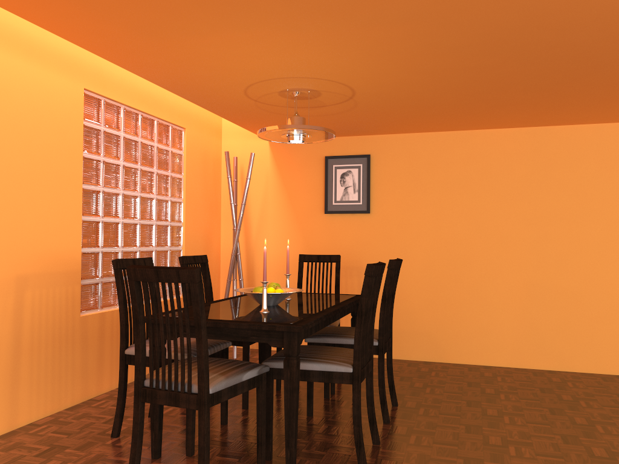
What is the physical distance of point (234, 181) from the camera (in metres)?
4.29

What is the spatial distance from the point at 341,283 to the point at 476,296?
1016 millimetres

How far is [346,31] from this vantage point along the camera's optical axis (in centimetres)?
211

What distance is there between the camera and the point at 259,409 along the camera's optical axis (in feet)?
6.82

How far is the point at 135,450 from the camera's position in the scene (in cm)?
185

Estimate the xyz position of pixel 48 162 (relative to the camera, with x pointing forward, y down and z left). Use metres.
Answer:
(2.69, -0.35, 1.31)

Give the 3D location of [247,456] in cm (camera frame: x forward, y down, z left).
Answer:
(220, 92, 25)

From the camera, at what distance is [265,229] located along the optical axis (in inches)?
173

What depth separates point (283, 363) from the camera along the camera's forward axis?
215 centimetres

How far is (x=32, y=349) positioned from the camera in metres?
2.60

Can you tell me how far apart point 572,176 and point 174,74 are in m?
2.75

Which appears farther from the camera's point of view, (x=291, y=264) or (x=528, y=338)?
(x=291, y=264)

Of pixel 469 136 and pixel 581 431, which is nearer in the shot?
pixel 581 431

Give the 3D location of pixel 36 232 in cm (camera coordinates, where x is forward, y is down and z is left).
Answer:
(261, 0, 133)

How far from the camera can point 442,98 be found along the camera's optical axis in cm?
308

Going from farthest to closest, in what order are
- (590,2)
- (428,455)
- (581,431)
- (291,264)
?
(291,264)
(581,431)
(428,455)
(590,2)

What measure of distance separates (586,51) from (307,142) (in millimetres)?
1489

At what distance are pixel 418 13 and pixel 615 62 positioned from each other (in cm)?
112

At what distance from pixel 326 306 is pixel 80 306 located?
137 cm

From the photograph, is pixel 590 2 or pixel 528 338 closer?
pixel 590 2

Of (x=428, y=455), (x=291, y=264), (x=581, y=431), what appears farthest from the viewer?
(x=291, y=264)

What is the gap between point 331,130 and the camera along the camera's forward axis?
9.43 feet

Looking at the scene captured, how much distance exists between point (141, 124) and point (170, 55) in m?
1.15
